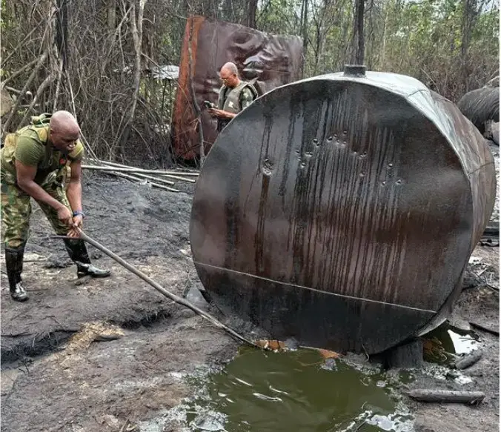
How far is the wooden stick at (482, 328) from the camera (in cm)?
425.4
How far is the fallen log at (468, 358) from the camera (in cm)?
368.2
